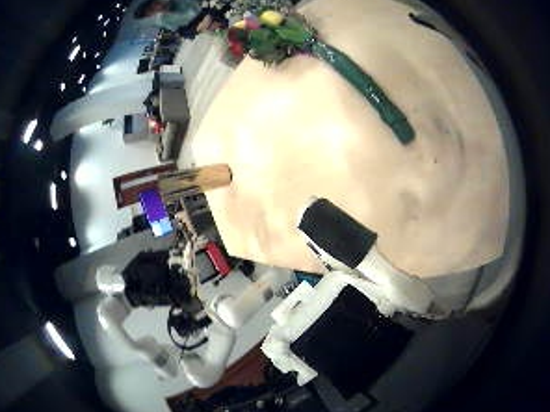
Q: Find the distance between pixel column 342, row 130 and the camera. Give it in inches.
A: 10.2 inches.
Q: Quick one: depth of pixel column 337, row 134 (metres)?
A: 0.269 metres.
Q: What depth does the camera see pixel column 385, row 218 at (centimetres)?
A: 25.1 centimetres.
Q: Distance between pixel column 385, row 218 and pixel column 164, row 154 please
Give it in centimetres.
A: 420.6 centimetres.
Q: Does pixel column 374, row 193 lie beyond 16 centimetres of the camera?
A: Yes.
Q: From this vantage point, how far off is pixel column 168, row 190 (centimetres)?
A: 38.9 centimetres.
